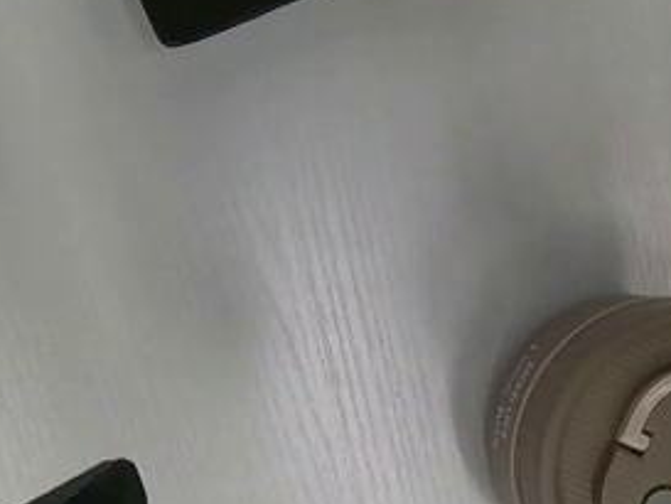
> If you stretched a string from point (519, 40) straight to point (404, 70), how long would it be (centimeters)? Just the number.
5
> Where along the depth axis is point (333, 362), counting from the camera (centimeters)? Just the number.
37
> Work out how far point (519, 40) is from the camera's viewpoint. (in centimeters) Just the number.
38
> Compute the depth of point (25, 456) in camera coordinates. (in centimeters) Just the number.
35
> What's the camera depth reading for point (264, 45) (centimeters)? Just the number.
36
> please estimate depth for point (330, 178)
(in centimeters) Just the number.
36
> camera to point (392, 50) distance pls
(in centimeters) Just the number.
37
